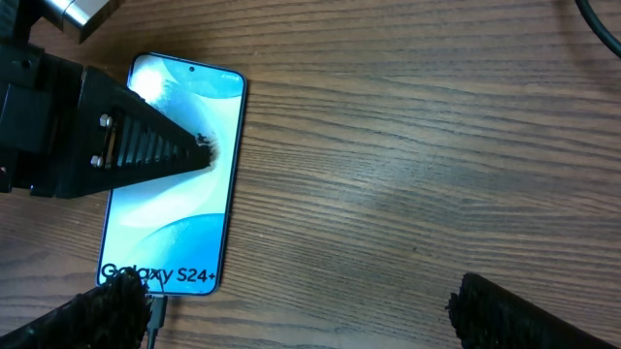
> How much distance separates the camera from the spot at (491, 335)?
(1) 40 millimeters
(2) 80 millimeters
2
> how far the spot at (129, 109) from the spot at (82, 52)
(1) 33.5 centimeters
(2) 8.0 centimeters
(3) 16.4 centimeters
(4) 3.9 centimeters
3
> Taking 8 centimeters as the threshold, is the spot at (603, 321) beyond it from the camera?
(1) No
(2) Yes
2
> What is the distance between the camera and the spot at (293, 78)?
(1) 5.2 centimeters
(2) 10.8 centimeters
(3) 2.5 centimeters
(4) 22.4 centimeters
4
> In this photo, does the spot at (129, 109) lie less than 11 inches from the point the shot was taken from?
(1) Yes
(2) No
1
